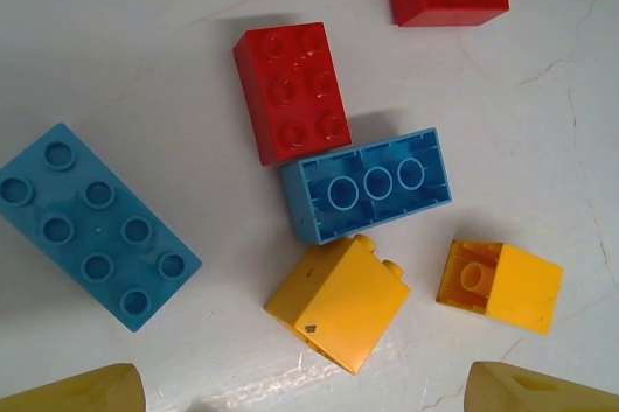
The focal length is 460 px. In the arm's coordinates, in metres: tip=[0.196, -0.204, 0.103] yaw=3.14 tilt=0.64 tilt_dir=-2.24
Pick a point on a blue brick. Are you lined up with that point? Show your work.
Blue brick: pixel (55, 193)
Where the gripper would land, going straight down: (207, 317)
Offset right in the picture ≈ -0.051 m
Offset up in the picture ≈ 0.045 m
Picture right, in the arm's axes = (cos(yaw), sin(yaw)) = (cos(3.14), sin(3.14)) = (-1.000, 0.002)
Picture up, in the arm's axes = (-sin(yaw), cos(yaw)) = (-0.002, -1.000)
Move = offset right × picture right + offset up × picture up = -0.051 × (-1.000, 0.002) + 0.045 × (-0.002, -1.000) = (0.051, -0.045) m
Target = tip + move = (0.196, -0.204) + (0.051, -0.045) = (0.247, -0.249) m
Length of the move = √(0.051² + (-0.045)²) = 0.068 m
Lined up (within 0.02 m)? 0.068 ≥ 0.02, so no
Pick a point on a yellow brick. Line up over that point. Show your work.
Yellow brick: pixel (340, 298)
Where the gripper would land, going straight down: (207, 317)
Offset right in the picture ≈ 0.040 m
Offset up in the picture ≈ 0.008 m
Picture right, in the arm's axes = (cos(yaw), sin(yaw)) = (cos(3.14), sin(3.14)) = (-1.000, 0.002)
Picture up, in the arm's axes = (-sin(yaw), cos(yaw)) = (-0.002, -1.000)
Move = offset right × picture right + offset up × picture up = 0.040 × (-1.000, 0.002) + 0.008 × (-0.002, -1.000) = (-0.040, -0.008) m
Target = tip + move = (0.196, -0.204) + (-0.040, -0.008) = (0.156, -0.212) m
Length of the move = √((-0.040)² + (-0.008)²) = 0.041 m
Lined up before the move (within 0.02 m)? 0.041 ≥ 0.02, so no
